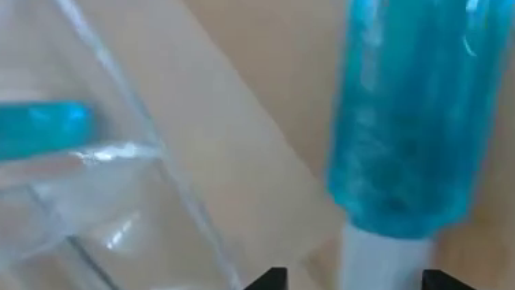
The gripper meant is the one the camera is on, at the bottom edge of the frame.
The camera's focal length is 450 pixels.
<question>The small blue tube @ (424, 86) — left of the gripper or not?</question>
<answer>nope</answer>
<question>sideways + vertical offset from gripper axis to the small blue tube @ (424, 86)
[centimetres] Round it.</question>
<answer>right by 1 centimetre, then up by 5 centimetres</answer>
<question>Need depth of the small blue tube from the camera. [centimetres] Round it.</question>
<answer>approx. 10 centimetres</answer>
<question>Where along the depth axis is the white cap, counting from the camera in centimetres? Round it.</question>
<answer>approx. 11 centimetres</answer>
